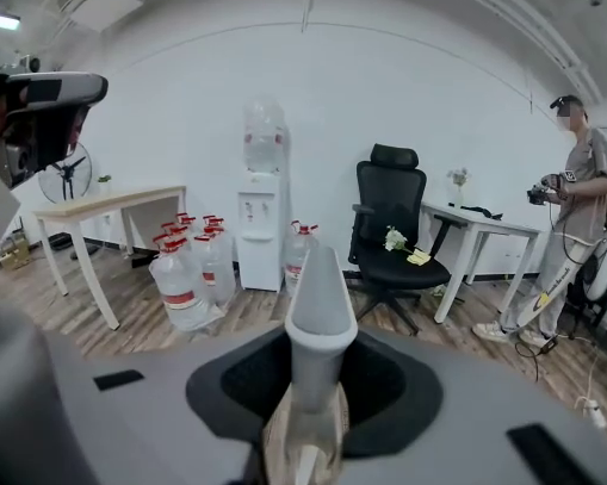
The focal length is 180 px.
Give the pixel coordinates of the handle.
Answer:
(320, 306)

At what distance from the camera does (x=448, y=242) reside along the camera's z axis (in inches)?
52.22

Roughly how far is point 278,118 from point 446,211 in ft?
3.962

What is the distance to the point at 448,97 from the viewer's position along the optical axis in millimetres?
919

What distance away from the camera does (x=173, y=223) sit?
3.784 ft

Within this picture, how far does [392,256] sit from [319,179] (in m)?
0.752

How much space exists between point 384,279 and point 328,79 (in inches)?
54.52

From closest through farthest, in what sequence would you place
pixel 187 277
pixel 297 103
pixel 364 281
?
pixel 187 277 → pixel 297 103 → pixel 364 281

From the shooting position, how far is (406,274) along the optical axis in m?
0.786

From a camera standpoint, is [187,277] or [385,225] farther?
[385,225]

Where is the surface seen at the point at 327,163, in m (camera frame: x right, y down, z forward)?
(0.168, -0.573, 1.232)

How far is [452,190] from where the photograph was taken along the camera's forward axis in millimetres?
1152

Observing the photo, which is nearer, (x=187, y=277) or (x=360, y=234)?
(x=187, y=277)

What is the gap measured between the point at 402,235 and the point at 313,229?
24.42 inches

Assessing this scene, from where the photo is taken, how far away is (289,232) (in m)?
1.315

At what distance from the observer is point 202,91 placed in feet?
3.547

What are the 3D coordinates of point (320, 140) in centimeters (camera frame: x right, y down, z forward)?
(11.0, -73.6, 117.6)

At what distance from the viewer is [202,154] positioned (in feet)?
4.156
